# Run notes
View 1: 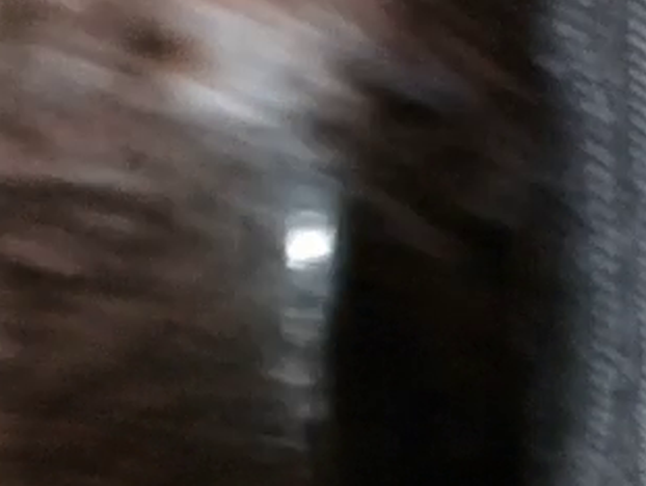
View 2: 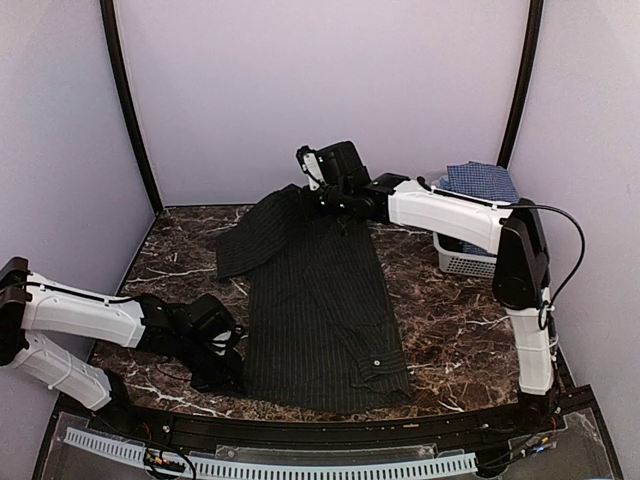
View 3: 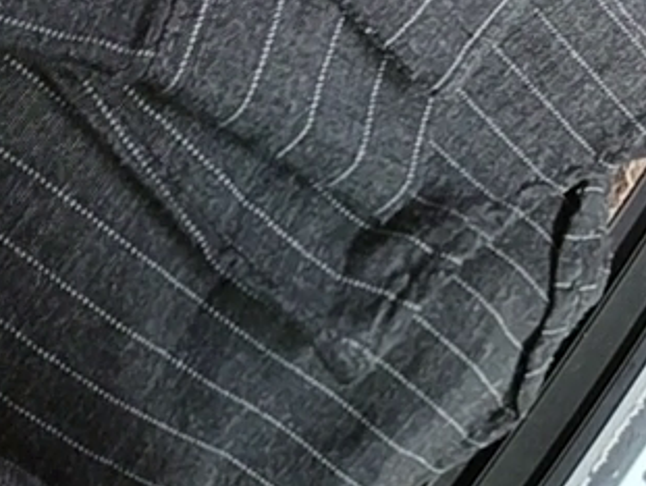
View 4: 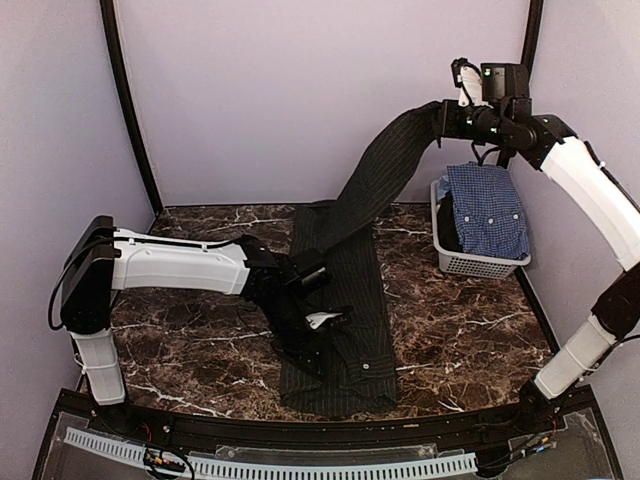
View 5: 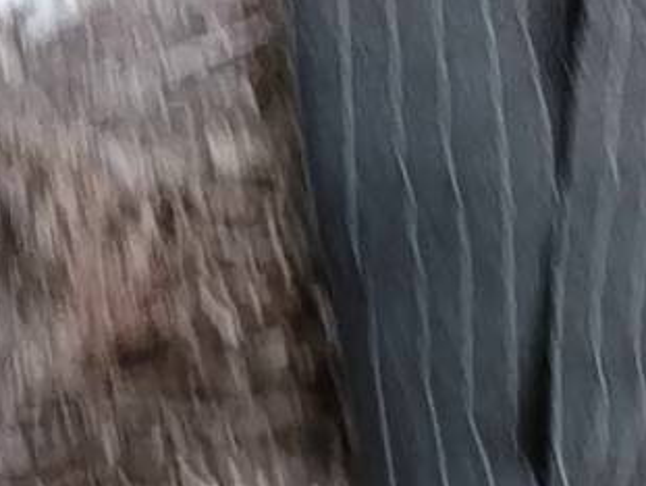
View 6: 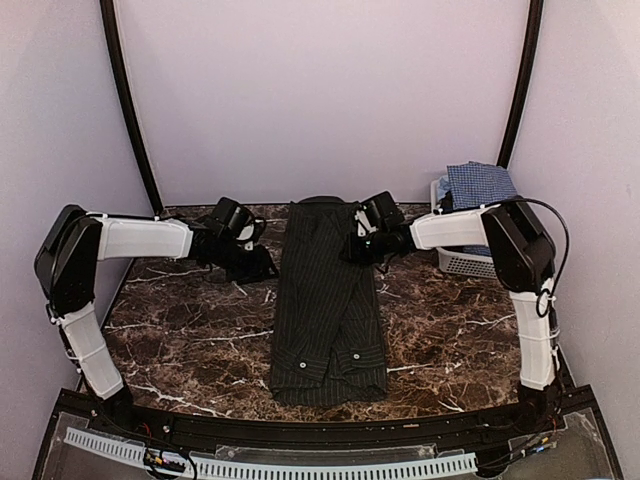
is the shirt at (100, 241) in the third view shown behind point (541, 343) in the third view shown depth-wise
No

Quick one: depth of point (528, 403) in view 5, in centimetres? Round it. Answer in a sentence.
The picture puts point (528, 403) in view 5 at a depth of 15 cm.

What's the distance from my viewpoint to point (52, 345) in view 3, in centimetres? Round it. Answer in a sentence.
The range from the camera to point (52, 345) in view 3 is 12 cm.

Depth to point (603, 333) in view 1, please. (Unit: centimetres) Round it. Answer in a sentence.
Point (603, 333) in view 1 lies at roughly 7 cm from the camera.

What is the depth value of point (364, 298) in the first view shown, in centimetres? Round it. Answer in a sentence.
The distance between the lens and point (364, 298) in the first view shown is 6 cm.

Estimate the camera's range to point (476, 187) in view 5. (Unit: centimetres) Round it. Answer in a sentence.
Point (476, 187) in view 5 sits 15 cm from the camera.

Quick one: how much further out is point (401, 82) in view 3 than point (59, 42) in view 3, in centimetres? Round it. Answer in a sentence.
The depth of point (401, 82) in view 3 exceeds that of point (59, 42) in view 3 by 3 cm.

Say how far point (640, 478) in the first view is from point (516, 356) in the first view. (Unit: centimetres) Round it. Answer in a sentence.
The straight-line distance between point (640, 478) in the first view and point (516, 356) in the first view is 3 cm.

